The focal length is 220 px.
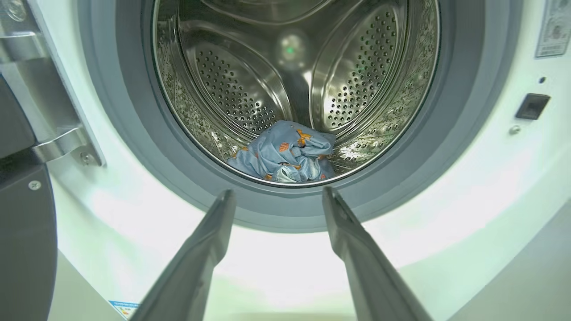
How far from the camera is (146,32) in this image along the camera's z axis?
19.8 cm

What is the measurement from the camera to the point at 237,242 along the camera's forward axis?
266 mm

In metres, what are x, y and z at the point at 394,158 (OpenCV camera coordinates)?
(0.124, 0.002, 0.246)

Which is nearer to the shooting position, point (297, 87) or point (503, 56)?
point (503, 56)

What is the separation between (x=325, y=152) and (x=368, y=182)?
0.374 feet

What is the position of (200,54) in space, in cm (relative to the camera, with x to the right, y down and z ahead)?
(-18.6, -22.8, 48.2)

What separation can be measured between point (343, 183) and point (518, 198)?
0.17 metres

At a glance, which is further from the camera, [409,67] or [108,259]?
[409,67]

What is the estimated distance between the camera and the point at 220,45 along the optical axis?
471mm

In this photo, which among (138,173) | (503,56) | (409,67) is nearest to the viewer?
(503,56)

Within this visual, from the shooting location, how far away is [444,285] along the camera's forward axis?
0.28 m

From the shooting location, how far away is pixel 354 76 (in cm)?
50.2

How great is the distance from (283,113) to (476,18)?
1.388 feet

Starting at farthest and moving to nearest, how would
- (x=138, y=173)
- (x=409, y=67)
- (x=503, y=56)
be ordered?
(x=409, y=67), (x=138, y=173), (x=503, y=56)

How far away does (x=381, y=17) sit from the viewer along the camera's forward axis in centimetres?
44.0

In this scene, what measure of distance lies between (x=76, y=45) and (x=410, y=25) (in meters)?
0.52

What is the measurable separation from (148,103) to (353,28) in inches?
16.95

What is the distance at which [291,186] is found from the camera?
30.1cm

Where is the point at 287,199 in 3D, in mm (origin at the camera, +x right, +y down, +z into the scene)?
(5, 53, 270)

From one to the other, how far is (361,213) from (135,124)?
232mm

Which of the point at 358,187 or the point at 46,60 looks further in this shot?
the point at 358,187

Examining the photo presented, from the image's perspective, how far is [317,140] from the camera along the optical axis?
0.36 m

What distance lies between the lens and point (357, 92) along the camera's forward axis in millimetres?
519
